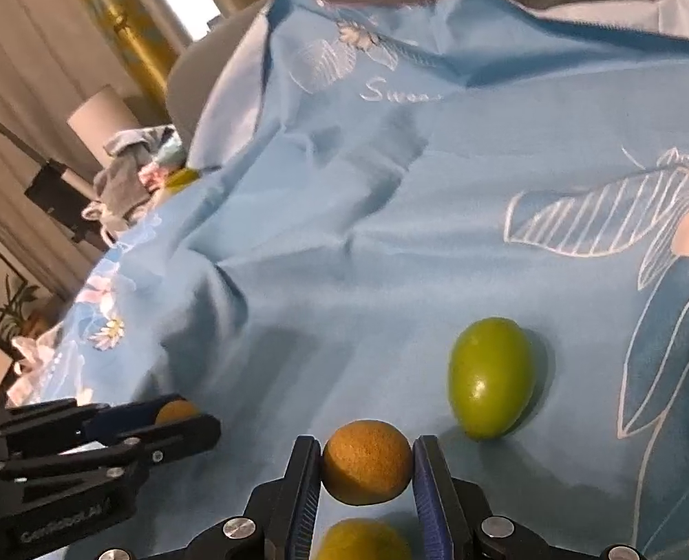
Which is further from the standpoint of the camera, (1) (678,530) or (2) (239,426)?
(2) (239,426)

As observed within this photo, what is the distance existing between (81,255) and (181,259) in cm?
180.5

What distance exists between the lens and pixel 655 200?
145mm

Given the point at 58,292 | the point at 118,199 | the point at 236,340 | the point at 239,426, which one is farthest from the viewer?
the point at 58,292

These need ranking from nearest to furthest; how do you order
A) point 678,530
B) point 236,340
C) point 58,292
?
point 678,530 < point 236,340 < point 58,292

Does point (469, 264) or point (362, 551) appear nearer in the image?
point (362, 551)

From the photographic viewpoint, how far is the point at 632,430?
0.117 m

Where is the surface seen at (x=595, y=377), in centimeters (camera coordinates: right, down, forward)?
(9.5, 3.4, 13.8)

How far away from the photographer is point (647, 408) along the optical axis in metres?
0.117

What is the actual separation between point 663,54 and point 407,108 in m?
0.276

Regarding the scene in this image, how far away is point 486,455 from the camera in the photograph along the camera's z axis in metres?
0.140

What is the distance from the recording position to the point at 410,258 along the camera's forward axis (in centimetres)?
21.3

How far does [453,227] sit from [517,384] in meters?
0.092

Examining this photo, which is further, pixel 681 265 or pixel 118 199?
pixel 118 199

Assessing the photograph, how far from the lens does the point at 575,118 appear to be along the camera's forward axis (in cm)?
27.0

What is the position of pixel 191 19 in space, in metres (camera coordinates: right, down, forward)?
(-0.392, -0.681, 0.892)

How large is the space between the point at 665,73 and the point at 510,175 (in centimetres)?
22.3

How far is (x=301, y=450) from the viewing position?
10.8 centimetres

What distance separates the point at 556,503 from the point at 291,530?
93 mm

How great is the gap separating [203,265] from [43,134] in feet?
4.995

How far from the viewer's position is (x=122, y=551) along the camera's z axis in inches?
2.49

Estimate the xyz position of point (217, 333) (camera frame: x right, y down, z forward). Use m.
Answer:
(-0.084, 0.033, 0.269)

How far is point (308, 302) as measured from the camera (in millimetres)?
252
